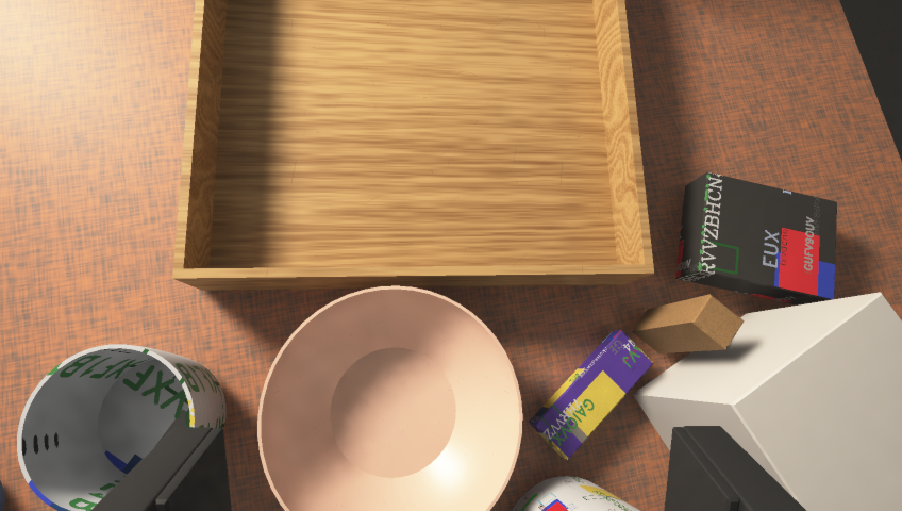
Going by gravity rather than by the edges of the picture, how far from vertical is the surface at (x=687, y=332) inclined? Approximately 0 deg.
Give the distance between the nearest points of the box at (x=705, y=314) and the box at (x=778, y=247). Approximately 2.6 centimetres.
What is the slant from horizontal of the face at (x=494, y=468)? Approximately 56 deg.
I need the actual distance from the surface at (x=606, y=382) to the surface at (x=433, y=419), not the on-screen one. Approximately 9.3 centimetres.
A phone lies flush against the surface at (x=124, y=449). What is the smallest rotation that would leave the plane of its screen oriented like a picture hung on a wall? Approximately 90 deg.
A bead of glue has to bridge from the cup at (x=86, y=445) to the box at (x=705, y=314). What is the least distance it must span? Approximately 21.8 centimetres.
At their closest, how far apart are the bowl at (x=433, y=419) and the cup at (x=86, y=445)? Approximately 2.2 centimetres.
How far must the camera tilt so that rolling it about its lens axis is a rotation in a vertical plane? Approximately 77 deg.
